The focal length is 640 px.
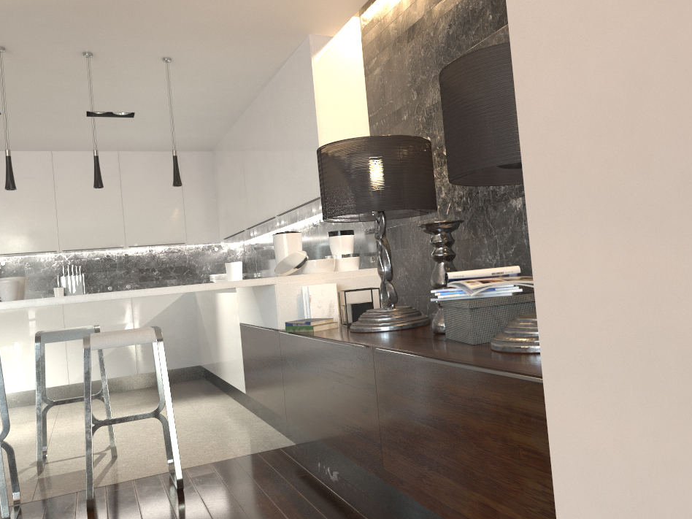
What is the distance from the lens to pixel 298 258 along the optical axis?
4.11m

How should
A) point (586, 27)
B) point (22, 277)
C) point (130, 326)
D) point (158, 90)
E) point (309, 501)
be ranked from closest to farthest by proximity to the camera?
point (586, 27) → point (309, 501) → point (22, 277) → point (158, 90) → point (130, 326)

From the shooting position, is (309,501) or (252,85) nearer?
(309,501)

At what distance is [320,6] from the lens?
366 cm

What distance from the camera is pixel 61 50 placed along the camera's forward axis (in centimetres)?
415

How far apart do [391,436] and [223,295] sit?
3.33 m

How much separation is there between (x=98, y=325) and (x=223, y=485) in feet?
4.94

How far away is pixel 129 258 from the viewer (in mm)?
7476

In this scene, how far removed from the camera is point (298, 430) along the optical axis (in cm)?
381

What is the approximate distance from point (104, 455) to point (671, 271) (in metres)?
4.03

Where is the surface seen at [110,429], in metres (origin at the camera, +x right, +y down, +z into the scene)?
(-1.41, 1.03, 4.10)

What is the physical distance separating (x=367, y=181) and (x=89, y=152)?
16.2 ft

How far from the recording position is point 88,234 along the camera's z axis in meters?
7.03

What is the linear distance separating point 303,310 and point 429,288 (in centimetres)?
84

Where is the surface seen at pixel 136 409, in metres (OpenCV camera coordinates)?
(-1.76, 1.27, 5.73)

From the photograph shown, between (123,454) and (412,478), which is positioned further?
(123,454)

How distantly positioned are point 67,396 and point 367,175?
4.93 meters

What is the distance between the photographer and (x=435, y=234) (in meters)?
2.77

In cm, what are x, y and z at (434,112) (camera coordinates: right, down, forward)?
(47, -78, 336)

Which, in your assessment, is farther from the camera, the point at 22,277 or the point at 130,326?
the point at 130,326

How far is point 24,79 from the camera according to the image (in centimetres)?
466

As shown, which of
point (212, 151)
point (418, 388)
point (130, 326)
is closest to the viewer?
point (418, 388)

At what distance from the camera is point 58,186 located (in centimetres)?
696
